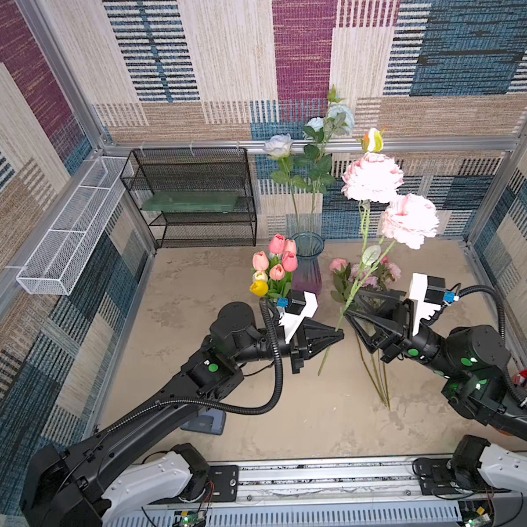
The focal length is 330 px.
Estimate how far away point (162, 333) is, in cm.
101.6
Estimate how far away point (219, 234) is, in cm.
124.9
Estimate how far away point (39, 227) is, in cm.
72.3
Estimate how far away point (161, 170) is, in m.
1.038
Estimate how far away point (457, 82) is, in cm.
84.9
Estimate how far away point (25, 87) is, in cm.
70.0
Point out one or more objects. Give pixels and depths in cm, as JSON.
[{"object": "green tray on shelf", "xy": [174, 200], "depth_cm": 99.4}, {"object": "black wire mesh shelf", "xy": [186, 196], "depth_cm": 107.8}, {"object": "white rose branch", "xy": [307, 164], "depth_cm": 89.8}, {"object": "white wire mesh tray", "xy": [62, 257], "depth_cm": 73.1}]
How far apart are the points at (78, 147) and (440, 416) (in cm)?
116.8
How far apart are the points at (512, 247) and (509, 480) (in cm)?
70.2
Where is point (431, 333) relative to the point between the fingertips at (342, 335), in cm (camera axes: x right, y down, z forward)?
13.2, -1.8, -7.9
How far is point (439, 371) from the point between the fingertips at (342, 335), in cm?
17.1
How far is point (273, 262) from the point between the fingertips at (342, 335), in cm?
24.9
